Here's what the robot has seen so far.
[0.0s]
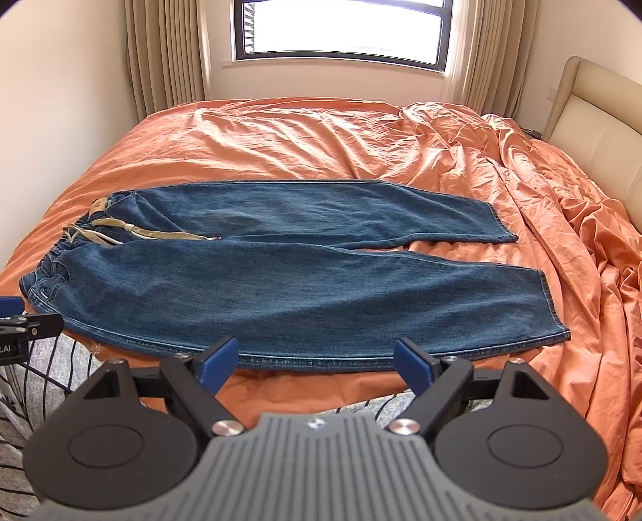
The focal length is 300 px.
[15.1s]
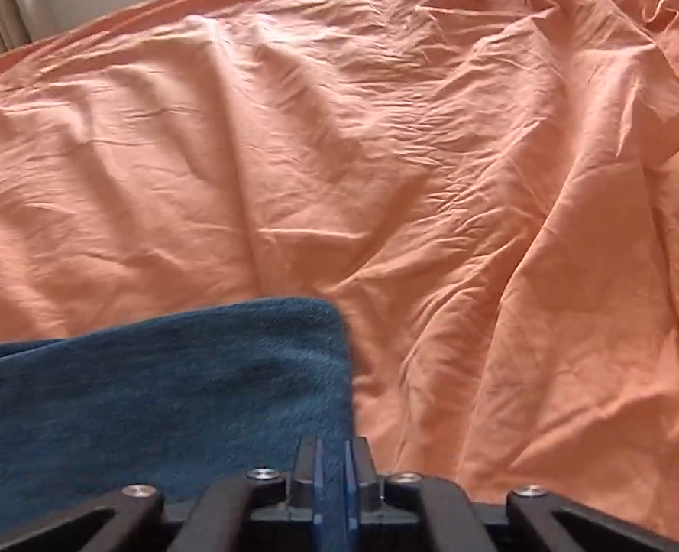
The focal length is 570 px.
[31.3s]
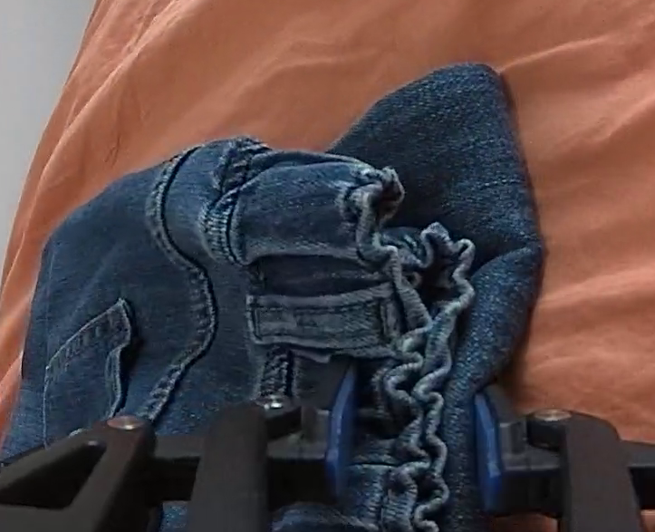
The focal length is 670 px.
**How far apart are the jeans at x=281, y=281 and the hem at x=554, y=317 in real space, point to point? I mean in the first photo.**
46.9 cm.

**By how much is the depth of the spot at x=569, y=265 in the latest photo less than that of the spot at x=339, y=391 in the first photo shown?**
18.8 cm.

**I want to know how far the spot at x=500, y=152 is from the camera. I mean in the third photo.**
14.0 cm.

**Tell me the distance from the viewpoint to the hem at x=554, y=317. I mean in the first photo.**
39.6 cm.

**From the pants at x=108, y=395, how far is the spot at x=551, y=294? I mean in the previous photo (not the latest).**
19.8 cm.

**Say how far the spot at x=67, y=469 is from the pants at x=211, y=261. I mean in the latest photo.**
8.9 cm.

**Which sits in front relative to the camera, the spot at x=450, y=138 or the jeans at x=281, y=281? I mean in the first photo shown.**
The jeans at x=281, y=281.

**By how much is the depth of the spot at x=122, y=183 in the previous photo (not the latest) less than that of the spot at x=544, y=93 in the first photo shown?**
93.3 cm.

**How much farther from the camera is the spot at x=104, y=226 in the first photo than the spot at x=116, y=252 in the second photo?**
16.9 cm.

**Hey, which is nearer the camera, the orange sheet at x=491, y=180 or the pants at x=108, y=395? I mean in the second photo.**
The pants.

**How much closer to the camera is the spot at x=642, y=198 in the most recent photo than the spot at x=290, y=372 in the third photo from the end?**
21.4 cm.

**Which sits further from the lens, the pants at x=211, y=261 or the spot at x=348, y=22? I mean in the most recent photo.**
The spot at x=348, y=22.

